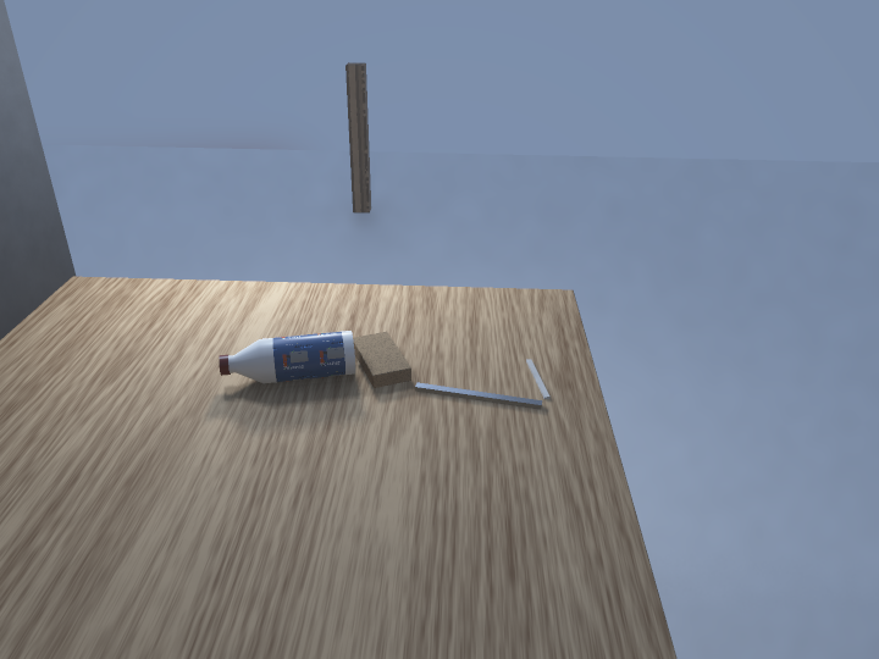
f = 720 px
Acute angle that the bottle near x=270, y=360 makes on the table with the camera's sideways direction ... 12 deg
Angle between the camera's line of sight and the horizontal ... 29 deg
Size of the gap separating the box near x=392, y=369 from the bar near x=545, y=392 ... 18.6 centimetres
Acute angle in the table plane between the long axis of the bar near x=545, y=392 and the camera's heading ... 9 deg
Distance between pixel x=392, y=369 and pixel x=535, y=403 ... 21.7 centimetres
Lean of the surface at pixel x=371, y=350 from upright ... 90 deg
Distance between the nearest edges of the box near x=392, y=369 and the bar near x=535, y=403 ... 1.8 centimetres
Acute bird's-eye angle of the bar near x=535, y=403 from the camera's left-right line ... 14 deg
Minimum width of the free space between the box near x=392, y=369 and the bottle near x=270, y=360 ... 0.9 centimetres
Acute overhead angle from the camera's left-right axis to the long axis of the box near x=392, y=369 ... 68 deg
